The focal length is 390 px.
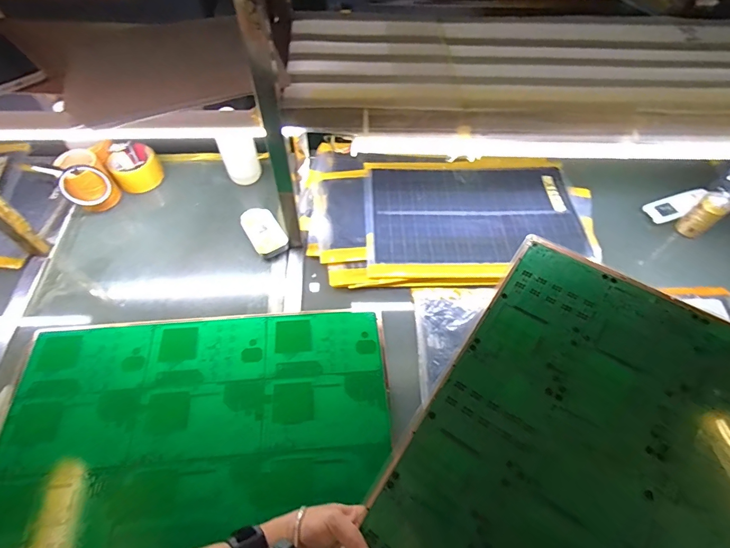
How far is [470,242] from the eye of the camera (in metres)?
0.81

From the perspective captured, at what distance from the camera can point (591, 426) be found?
465 millimetres

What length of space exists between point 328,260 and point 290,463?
0.36 meters

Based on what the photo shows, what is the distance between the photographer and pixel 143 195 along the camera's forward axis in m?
0.83

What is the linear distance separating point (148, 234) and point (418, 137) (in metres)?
0.58

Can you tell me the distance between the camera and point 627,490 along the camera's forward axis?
431 millimetres

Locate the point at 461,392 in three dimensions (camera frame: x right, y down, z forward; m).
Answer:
(0.123, 0.151, 0.498)

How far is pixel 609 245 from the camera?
100.4cm

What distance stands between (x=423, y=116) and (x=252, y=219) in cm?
39.5

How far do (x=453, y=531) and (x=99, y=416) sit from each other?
1.760 ft

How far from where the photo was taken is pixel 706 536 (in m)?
0.40

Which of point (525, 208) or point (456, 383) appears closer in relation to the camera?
point (456, 383)

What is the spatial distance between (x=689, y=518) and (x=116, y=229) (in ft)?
3.23

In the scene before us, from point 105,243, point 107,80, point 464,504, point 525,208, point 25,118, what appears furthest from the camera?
point 525,208

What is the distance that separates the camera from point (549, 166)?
0.93m

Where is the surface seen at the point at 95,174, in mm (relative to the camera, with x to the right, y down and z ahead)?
(-508, -188, 739)

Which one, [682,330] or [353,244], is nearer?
[682,330]

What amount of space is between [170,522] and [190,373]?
0.21 m

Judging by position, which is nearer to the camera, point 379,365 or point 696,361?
point 696,361

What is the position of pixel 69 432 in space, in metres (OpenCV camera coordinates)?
(-0.442, 0.237, 0.585)

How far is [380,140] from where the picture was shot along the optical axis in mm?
580

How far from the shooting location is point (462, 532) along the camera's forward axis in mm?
431

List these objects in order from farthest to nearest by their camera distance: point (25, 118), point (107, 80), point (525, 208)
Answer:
point (525, 208) > point (107, 80) > point (25, 118)
